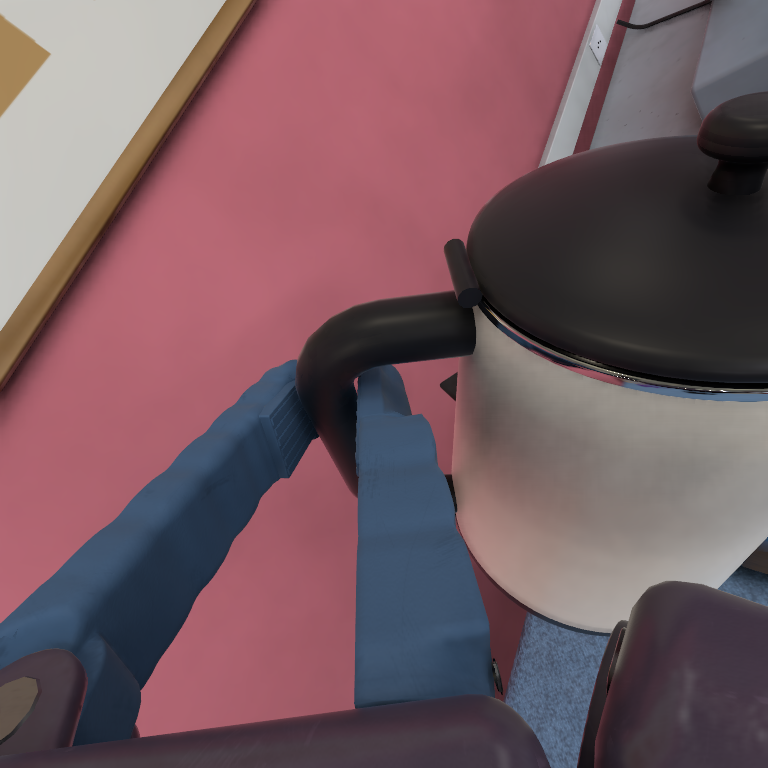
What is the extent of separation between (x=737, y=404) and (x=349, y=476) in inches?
6.13

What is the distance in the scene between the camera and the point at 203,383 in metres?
0.436

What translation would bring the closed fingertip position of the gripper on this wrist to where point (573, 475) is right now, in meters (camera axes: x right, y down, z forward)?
(0.070, 0.031, -0.077)

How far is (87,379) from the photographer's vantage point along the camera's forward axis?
37.7cm

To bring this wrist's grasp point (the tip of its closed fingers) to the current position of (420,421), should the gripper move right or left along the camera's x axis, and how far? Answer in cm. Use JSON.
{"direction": "right", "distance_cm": 2.2}

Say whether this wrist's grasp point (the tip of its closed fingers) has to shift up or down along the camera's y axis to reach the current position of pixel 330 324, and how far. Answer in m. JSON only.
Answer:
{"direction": "up", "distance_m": 0.018}

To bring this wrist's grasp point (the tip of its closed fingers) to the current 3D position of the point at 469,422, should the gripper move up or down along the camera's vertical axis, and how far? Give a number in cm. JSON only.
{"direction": "down", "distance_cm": 1.9}

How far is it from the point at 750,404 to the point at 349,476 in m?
0.158

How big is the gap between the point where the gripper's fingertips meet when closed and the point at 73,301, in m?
0.352

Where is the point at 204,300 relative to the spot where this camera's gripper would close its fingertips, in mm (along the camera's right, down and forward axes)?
(-197, -94, 242)

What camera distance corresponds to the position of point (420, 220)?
0.614m

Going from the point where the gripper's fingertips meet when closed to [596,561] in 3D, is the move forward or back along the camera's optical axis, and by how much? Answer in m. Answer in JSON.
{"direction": "back", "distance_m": 0.050}

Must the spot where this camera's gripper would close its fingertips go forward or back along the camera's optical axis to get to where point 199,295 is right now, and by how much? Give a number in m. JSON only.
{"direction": "forward", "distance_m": 0.239}

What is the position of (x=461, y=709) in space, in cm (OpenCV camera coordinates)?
(1.0, 4.0, 4.6)

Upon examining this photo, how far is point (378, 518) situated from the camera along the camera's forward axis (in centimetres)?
8.2

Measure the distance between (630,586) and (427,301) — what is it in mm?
139

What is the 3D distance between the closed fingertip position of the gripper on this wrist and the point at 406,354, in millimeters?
67

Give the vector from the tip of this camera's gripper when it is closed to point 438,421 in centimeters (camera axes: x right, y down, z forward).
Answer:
(10.4, 6.7, 44.9)

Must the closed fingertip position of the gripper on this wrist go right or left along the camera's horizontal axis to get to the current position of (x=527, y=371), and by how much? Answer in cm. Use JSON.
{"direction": "right", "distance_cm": 5.1}

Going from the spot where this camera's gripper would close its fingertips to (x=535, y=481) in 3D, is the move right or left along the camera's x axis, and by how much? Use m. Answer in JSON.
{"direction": "right", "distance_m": 0.064}
